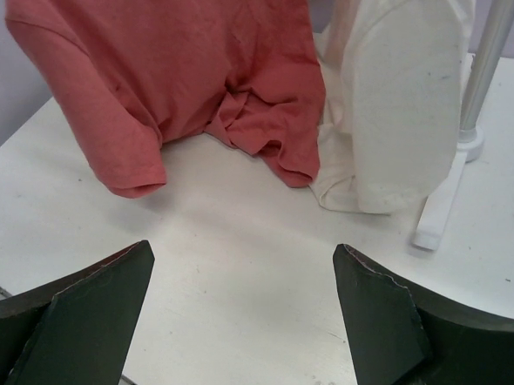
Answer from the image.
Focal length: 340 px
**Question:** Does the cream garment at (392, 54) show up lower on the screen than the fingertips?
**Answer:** No.

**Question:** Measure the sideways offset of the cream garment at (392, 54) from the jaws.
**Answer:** For the cream garment at (392, 54): 99 mm to the right.

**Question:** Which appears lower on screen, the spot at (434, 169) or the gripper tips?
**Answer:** In the image, the gripper tips appear lower than the spot at (434, 169).

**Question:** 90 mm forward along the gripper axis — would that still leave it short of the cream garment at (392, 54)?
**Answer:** Yes

